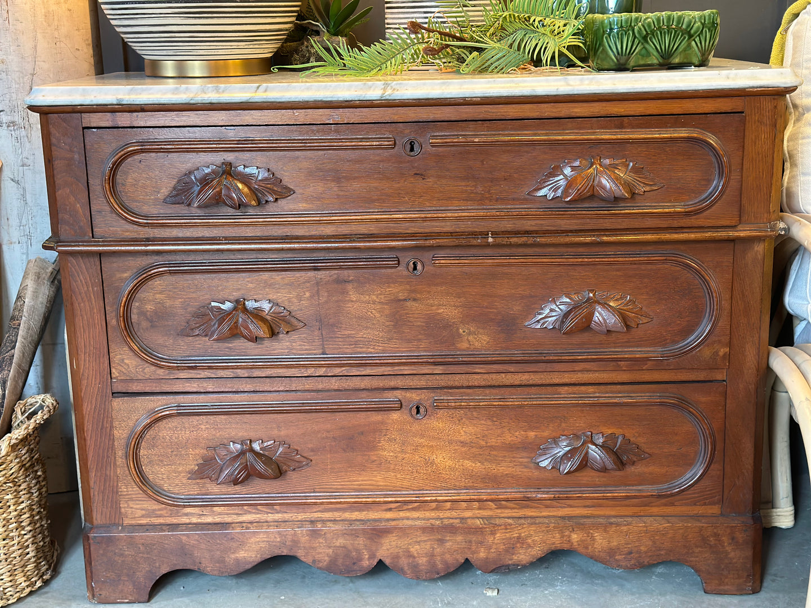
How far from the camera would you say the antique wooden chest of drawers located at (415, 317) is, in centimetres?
159.9 cm, roughly.
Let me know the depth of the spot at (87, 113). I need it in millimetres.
Estimated at 1535 mm.
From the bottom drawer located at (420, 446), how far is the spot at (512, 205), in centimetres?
Estimated: 37.4 cm.
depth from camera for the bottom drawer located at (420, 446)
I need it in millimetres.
The bottom drawer located at (420, 446) sits about 1639 mm away.
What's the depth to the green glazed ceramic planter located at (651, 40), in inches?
The depth is 61.2 in.
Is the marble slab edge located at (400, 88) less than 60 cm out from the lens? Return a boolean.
False
